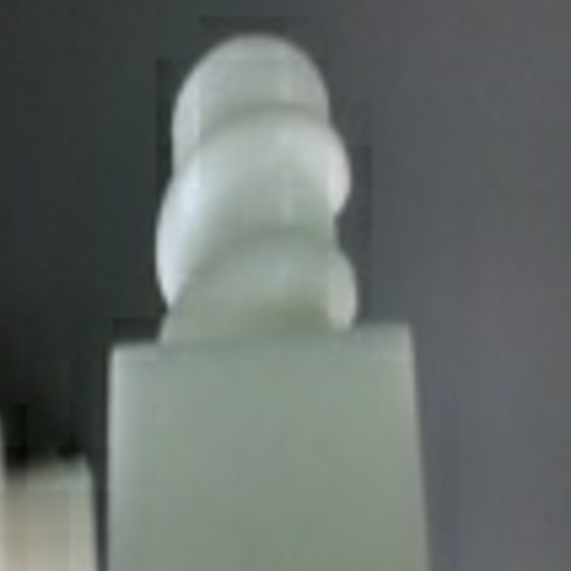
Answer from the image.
* **the spot at x=29, y=487 z-depth (centimeters):** 19.8
* **the spot at x=13, y=568 depth (from camera) (centimeters):** 18.7
* **nearest pick (the spot at x=94, y=288, the spot at x=562, y=514):** spot at x=94, y=288
* **the spot at x=530, y=363 depth estimate (centimeters):** 23.5
* **depth to the spot at x=363, y=24 (centimeters):** 19.1
* **the spot at x=223, y=18 depth from viewpoint (centimeters):** 18.1
